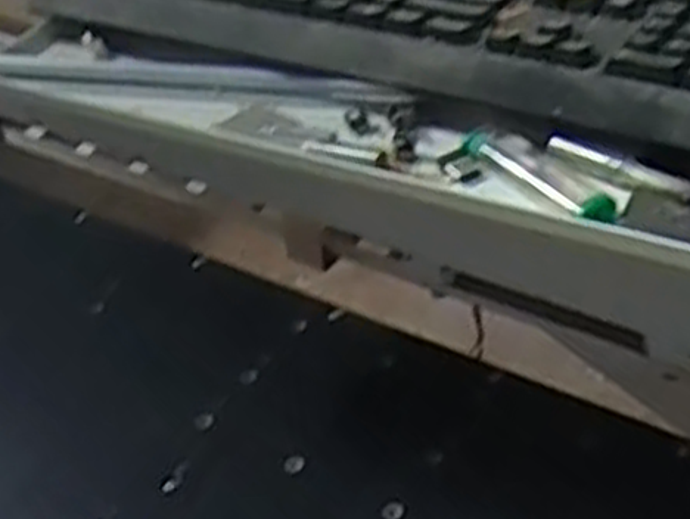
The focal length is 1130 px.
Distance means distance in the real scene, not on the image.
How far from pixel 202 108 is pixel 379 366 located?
0.232 meters

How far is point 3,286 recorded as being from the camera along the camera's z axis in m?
0.835

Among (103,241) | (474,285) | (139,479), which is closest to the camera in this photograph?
(139,479)

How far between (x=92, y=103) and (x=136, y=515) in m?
0.234

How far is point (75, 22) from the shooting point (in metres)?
0.642

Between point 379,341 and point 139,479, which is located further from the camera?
point 379,341

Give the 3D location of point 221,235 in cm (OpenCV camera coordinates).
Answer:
(-24.3, -4.8, 223.5)

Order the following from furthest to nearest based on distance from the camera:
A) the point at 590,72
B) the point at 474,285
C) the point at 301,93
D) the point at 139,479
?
the point at 474,285 > the point at 139,479 > the point at 301,93 > the point at 590,72

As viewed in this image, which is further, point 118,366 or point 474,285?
point 474,285

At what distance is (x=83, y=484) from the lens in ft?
2.191

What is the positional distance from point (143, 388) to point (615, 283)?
18.80 inches

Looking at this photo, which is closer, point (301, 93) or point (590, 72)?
point (590, 72)

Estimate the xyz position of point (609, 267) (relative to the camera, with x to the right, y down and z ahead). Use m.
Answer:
(0.241, 0.007, 1.031)

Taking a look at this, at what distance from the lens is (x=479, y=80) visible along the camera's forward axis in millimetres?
538

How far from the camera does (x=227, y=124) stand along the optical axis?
57.5 centimetres

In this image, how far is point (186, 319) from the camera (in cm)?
78.8

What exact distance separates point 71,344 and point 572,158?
415 mm

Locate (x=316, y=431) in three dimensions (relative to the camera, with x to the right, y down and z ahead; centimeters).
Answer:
(-1.7, 10.4, 69.5)

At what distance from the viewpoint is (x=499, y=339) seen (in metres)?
1.896

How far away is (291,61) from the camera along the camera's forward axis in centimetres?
58.2

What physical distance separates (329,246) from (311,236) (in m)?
0.043

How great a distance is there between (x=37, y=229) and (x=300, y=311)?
237mm

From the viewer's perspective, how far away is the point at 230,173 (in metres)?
1.499
